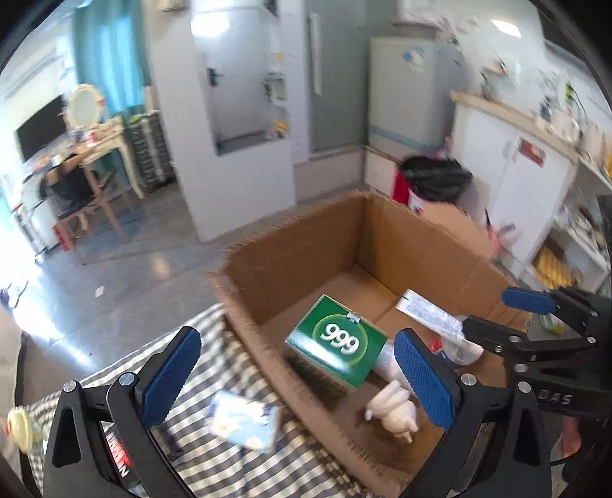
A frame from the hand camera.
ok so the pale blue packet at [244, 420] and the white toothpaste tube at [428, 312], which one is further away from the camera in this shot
the white toothpaste tube
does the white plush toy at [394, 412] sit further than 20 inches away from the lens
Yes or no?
no
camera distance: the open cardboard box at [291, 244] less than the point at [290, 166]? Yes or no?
yes
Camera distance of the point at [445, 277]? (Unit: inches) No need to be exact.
Somewhere near 11 inches.
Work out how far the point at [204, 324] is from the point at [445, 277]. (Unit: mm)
I get 319 millimetres.
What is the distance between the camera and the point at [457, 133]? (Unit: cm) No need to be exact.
92 centimetres, roughly.
